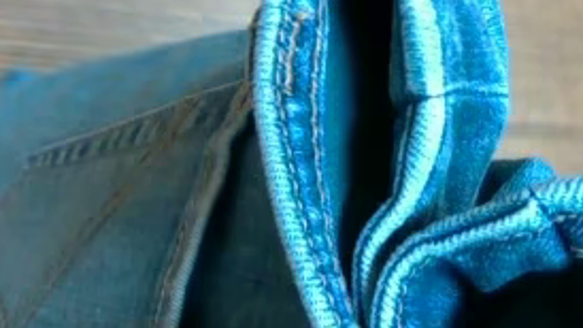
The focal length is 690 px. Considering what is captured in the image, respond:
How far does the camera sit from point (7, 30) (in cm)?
33.4

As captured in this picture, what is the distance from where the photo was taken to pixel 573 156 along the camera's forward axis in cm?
39.5

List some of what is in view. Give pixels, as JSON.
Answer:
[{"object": "waistband", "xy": [428, 265]}, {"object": "back pocket", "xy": [47, 299]}]

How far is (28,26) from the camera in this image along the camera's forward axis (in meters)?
0.336

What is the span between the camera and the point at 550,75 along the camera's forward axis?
0.399 meters

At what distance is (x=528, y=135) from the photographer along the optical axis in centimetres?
38.9

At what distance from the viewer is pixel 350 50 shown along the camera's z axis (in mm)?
97
